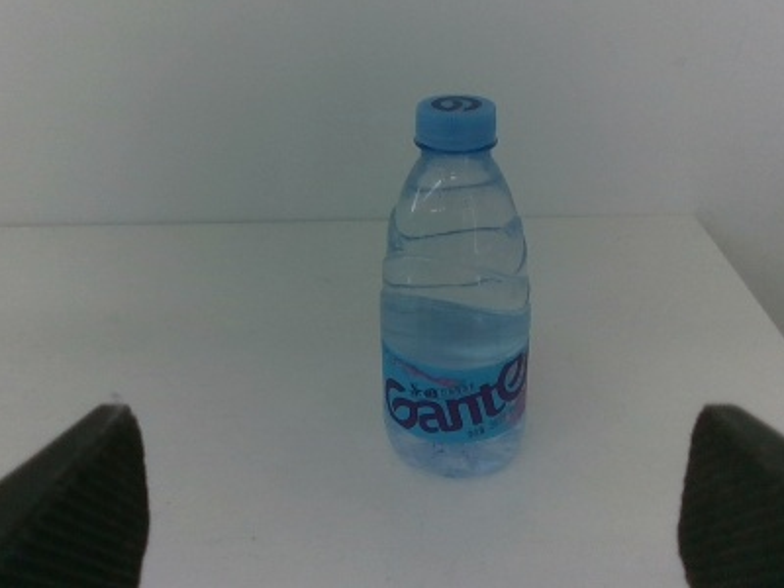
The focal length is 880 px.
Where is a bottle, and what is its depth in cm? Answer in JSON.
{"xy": [453, 265], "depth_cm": 35.4}
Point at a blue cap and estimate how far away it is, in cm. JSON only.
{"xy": [453, 116], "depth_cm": 33.7}
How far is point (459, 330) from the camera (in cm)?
36.1
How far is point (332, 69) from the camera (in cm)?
61.3
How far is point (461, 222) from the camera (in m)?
0.351
